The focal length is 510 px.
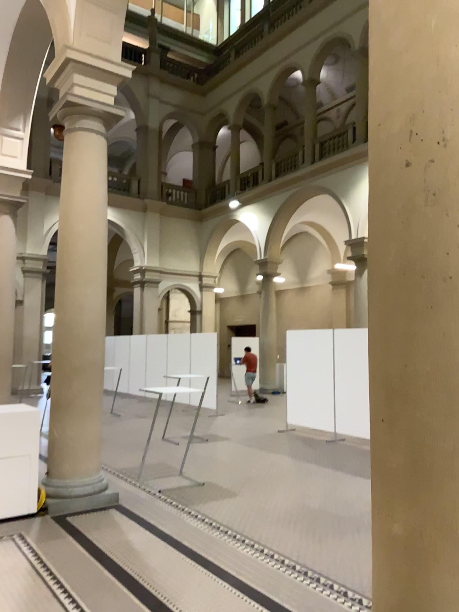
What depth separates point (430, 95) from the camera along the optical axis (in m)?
1.87

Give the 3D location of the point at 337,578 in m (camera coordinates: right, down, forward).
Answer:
(0.74, 1.91, 3.51)

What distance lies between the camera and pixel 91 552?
3.86m

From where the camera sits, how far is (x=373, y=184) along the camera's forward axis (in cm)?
205

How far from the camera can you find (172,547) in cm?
398

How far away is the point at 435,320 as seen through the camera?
1.76 metres

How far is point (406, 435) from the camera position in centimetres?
184

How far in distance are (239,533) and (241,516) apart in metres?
0.38

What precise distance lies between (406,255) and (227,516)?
3.56 m

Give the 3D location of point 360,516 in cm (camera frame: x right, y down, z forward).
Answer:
(121, 198, 466)

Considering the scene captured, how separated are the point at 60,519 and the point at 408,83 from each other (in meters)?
4.39

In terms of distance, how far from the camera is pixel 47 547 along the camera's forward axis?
12.9 feet

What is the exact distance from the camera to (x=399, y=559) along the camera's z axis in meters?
1.83

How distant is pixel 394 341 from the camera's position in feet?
6.29

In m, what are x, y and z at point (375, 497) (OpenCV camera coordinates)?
(0.55, 0.75, 1.93)
